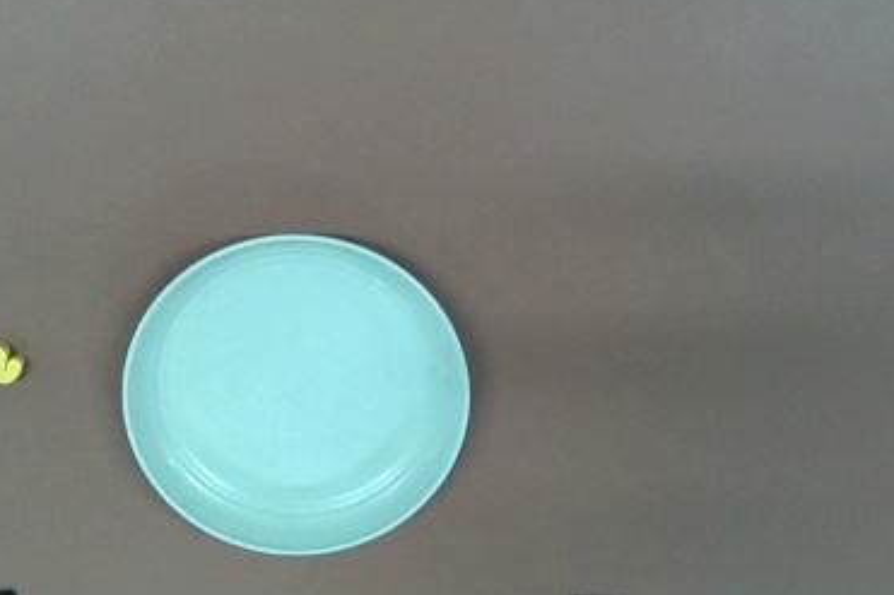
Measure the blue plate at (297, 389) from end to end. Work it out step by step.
Actual size ≈ 19.7 cm
Edges: (124, 393), (468, 393)
Apparent size = 468 - 124 = 344 px
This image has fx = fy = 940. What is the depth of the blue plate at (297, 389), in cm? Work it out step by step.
Distance from the camera = focal length * actual size / apparent size = 940 * 19.7 / 344 = 53.8 cm
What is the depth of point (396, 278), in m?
0.520
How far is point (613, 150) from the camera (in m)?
0.524
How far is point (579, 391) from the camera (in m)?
0.564
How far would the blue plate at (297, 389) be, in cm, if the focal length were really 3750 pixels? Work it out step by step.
Distance from the camera = focal length * actual size / apparent size = 3750 * 19.7 / 344 = 214.8 cm
